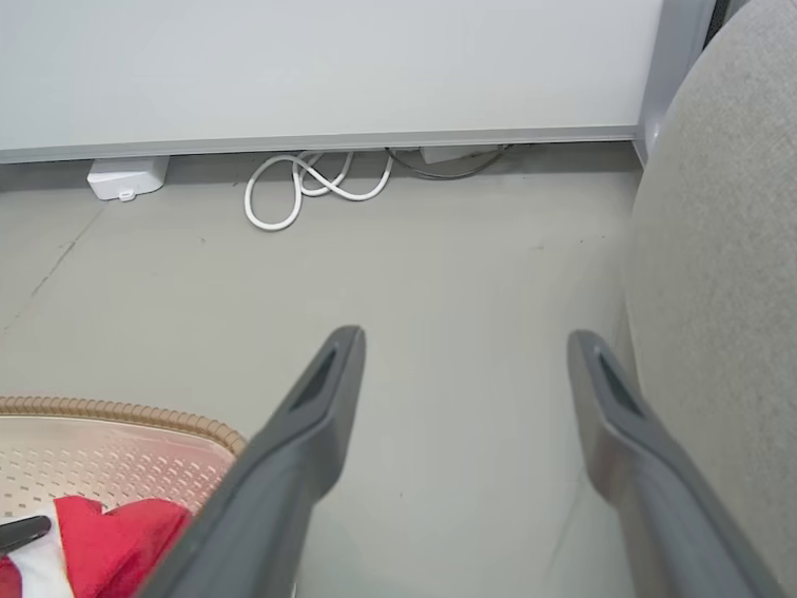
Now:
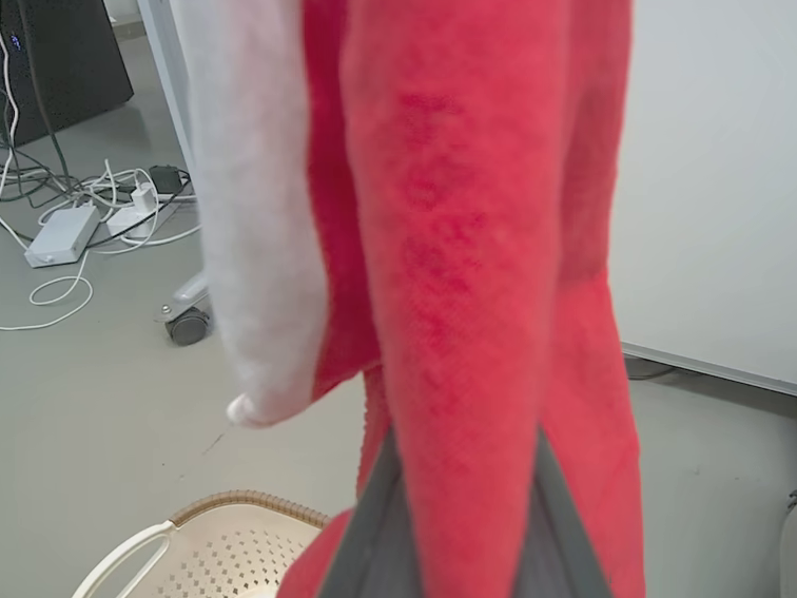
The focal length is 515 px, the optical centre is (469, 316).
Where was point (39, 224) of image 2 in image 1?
out of view
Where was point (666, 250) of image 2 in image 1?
out of view
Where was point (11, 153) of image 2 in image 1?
out of view
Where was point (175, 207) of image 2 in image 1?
out of view
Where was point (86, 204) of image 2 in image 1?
out of view
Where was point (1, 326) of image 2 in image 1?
out of view
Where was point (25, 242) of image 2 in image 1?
out of view
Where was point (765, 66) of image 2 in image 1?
out of view
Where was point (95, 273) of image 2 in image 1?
out of view
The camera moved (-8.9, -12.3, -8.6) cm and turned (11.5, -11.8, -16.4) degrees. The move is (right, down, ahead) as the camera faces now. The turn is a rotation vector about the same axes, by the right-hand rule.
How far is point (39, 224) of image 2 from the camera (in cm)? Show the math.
In image 1: out of view, so can't triangulate
Depth by eye ≈ 113.9 cm
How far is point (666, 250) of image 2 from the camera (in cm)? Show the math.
In image 1: out of view, so can't triangulate
Depth by eye ≈ 64.2 cm
